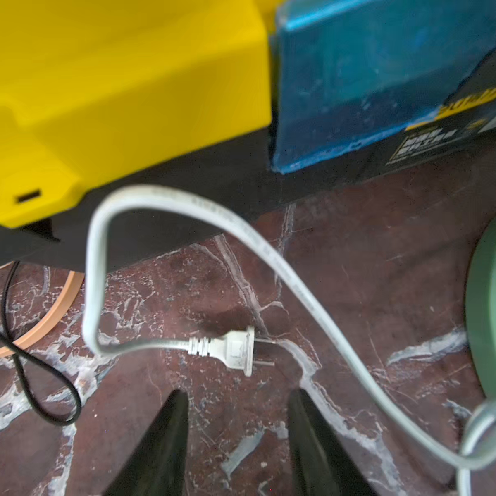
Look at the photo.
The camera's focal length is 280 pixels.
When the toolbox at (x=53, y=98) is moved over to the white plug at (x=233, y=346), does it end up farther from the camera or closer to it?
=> farther
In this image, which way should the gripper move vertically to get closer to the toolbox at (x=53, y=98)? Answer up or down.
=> up
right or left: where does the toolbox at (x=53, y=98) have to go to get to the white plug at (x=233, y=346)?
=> right
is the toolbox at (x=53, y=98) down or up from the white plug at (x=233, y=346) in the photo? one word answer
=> up
